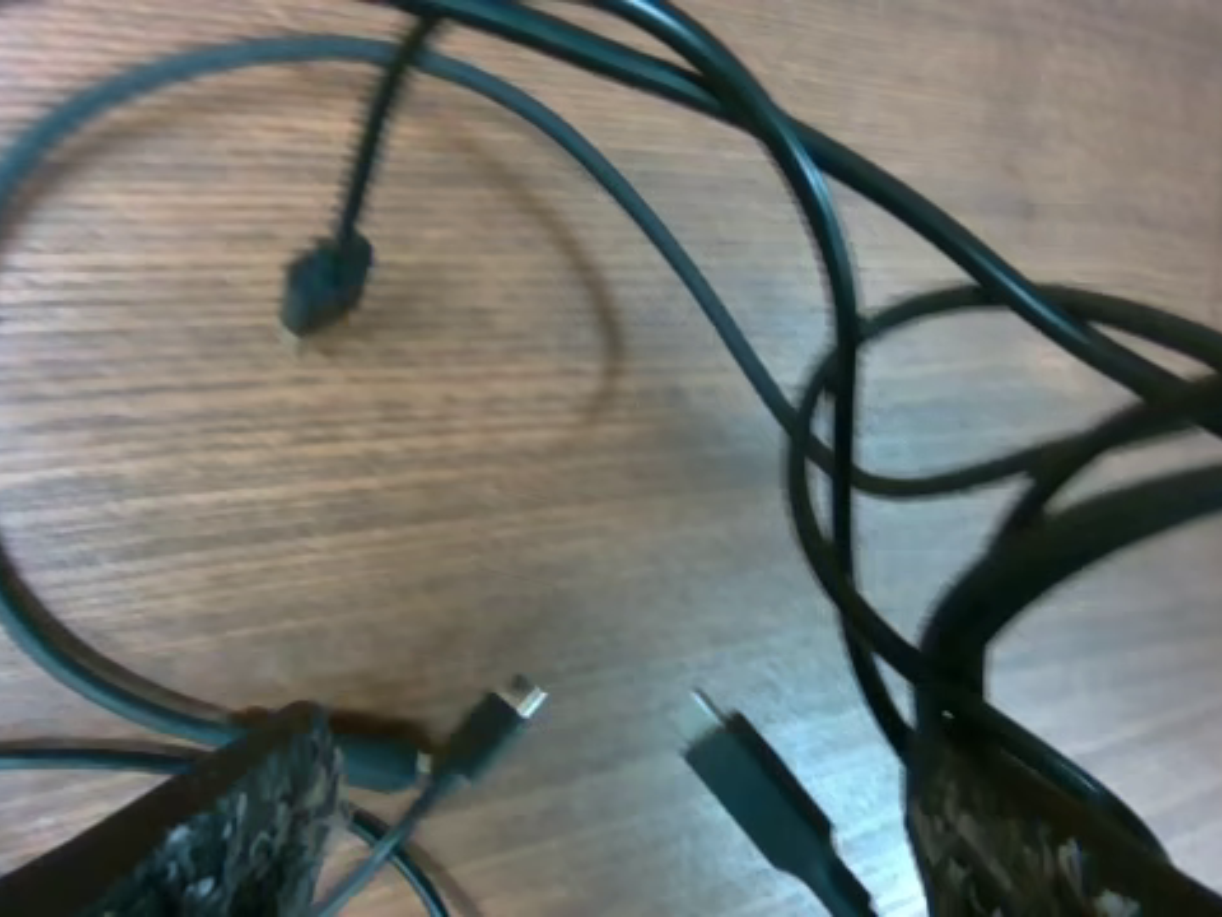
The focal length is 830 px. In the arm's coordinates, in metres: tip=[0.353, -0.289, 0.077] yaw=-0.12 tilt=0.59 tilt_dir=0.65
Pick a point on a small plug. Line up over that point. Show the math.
Small plug: at (324, 276)
Going straight down, the gripper lands at: (450, 596)
Gap right in the image ~ -0.025 m
Gap up in the image ~ 0.064 m
Image right, in the arm's axes = (cos(yaw), sin(yaw)) = (cos(-0.12), sin(-0.12)) = (0.993, -0.120)
Image up, in the arm's axes = (-sin(yaw), cos(yaw)) = (0.120, 0.993)
Move = gap right * image right + gap up * image up = -0.025 * (0.993, -0.120) + 0.064 * (0.120, 0.993) = (-0.017, 0.067) m
Goal = tip + move = (0.353, -0.289) + (-0.017, 0.067) = (0.336, -0.222) m
Length of the move = sqrt((-0.017)**2 + 0.067**2) = 0.069 m
Lined up before moving (within 0.02 m)? 0.069 >= 0.02, so no
